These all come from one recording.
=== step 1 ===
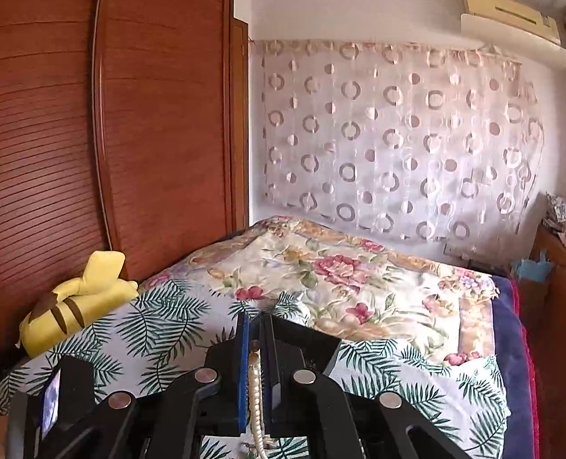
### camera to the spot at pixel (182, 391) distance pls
6.6 cm

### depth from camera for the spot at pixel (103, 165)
78.3 cm

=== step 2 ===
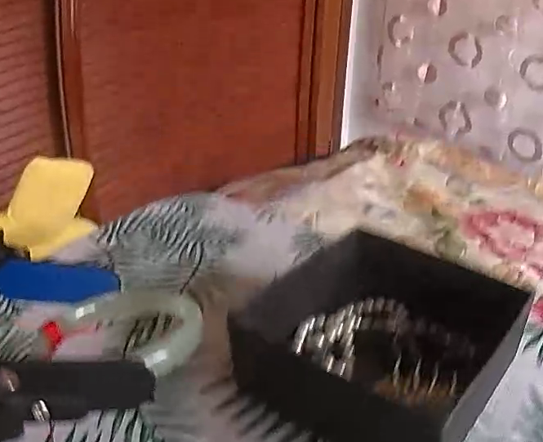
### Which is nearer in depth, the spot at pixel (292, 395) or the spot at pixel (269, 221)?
the spot at pixel (292, 395)

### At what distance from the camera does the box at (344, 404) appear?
21.6 cm

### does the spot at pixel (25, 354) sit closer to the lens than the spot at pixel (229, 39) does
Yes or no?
yes

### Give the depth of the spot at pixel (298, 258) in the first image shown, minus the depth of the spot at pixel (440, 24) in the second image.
-73.3 cm

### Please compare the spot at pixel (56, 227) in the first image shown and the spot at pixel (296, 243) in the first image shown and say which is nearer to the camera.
the spot at pixel (56, 227) in the first image shown

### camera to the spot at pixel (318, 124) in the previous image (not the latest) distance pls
202.7 cm

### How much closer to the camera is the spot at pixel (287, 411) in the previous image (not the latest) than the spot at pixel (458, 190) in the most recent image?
117.1 cm

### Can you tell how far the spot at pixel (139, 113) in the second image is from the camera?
103.2 cm

